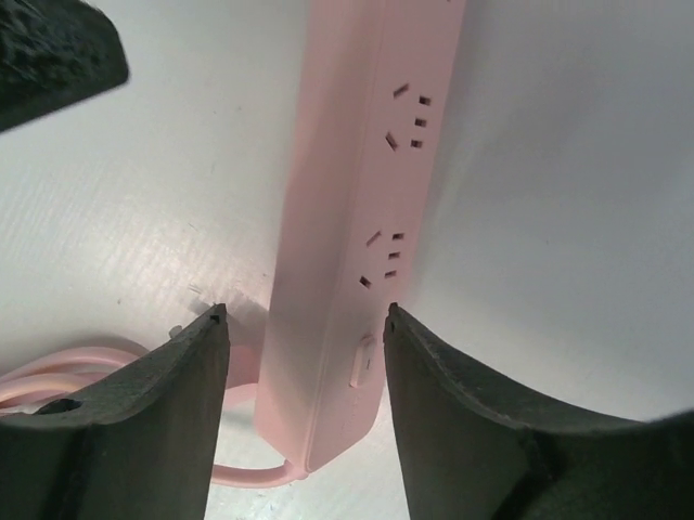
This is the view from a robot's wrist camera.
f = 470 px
* **closest to lens, the spot at 107,386 or the spot at 390,427:** the spot at 107,386
* **more remote of the spot at 232,306 and the spot at 201,440:** the spot at 232,306
* **distance from the spot at 390,427 to the spot at 337,430:** 5.2 cm
